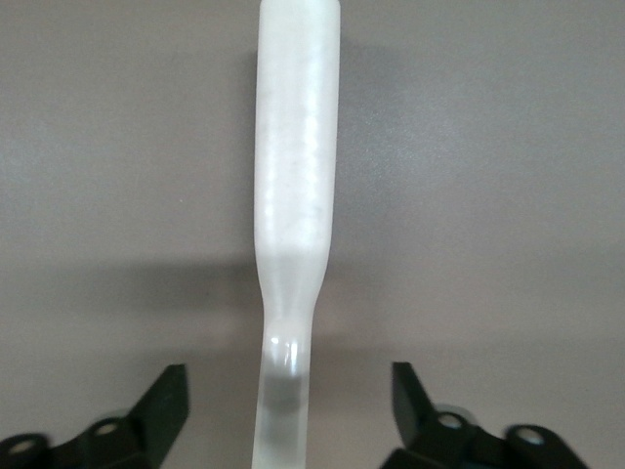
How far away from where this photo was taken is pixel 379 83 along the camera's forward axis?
0.218 metres

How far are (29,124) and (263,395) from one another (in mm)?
206

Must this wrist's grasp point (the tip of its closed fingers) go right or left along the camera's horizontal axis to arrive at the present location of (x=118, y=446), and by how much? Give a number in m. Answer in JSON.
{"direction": "left", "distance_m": 0.041}

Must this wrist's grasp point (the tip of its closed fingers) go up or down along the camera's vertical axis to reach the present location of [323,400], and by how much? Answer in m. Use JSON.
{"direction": "down", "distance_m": 0.042}

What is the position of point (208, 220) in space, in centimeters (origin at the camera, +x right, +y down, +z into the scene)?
(-6.3, -0.9, 22.5)

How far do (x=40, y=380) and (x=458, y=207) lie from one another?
277 mm

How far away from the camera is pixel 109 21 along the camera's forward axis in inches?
8.51

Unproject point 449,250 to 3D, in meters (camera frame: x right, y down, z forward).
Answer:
(0.080, 0.009, 0.225)

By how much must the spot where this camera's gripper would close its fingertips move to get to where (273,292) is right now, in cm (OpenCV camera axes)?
(-0.9, -3.2, 2.0)

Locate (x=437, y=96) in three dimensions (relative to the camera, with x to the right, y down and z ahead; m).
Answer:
(0.071, -0.081, 0.218)

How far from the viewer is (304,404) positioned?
7.28 inches

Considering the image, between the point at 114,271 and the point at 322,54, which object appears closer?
the point at 322,54

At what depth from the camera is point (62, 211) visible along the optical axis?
22.5cm

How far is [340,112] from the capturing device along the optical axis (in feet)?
0.720

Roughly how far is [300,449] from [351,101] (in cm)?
18.8

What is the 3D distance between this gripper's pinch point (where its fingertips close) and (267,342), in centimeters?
2.5

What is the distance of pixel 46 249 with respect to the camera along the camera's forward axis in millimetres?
227

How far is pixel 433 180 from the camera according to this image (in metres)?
0.222

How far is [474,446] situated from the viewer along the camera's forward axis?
99mm

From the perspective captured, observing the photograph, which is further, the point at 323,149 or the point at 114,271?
the point at 114,271

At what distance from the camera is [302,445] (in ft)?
0.604

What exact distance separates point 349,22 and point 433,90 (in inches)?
2.44

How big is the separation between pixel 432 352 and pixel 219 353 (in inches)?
5.13

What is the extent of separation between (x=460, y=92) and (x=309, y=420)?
0.714 ft
